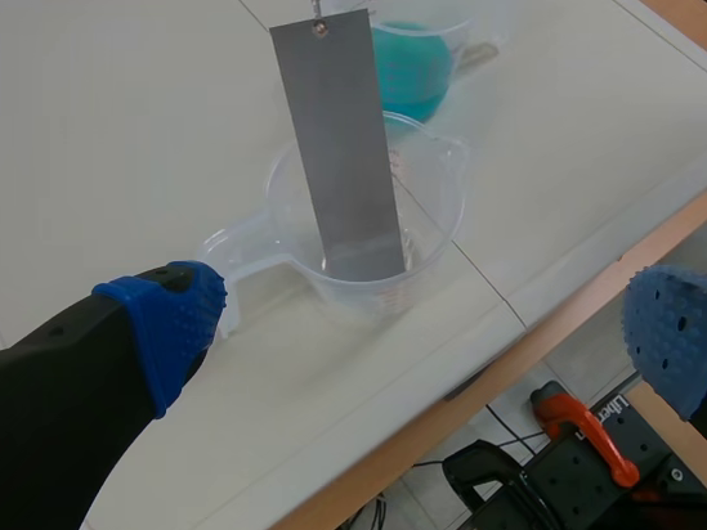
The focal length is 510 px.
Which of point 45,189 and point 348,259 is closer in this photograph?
point 348,259

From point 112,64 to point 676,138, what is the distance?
1.371 feet

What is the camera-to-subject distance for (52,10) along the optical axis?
15.97 inches

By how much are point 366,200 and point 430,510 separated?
1100 mm

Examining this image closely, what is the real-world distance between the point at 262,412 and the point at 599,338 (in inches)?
45.54

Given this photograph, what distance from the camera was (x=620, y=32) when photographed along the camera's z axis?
39.5 centimetres

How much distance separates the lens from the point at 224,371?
291 mm

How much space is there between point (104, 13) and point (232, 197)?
0.20 m

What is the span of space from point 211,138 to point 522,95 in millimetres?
227

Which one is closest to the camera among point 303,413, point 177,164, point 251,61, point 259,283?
point 303,413

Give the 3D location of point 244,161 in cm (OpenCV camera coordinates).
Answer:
(-7.4, -7.1, 34.8)

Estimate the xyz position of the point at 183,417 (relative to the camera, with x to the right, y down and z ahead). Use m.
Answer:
(-0.093, 0.084, 0.280)

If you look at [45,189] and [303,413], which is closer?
[303,413]

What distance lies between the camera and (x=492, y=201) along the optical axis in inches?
13.17

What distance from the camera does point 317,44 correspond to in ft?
0.74

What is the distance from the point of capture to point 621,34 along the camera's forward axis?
395 mm

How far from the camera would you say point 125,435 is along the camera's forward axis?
0.09 meters

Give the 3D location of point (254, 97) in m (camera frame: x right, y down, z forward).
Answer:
(-0.072, -0.122, 0.371)

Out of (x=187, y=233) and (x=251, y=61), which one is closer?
(x=187, y=233)

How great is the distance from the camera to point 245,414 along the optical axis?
28.1 centimetres

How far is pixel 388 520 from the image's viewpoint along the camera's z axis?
115.9 centimetres

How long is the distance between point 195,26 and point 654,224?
368mm

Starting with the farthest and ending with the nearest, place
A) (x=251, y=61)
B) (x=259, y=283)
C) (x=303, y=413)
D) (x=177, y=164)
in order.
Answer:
(x=251, y=61)
(x=177, y=164)
(x=259, y=283)
(x=303, y=413)
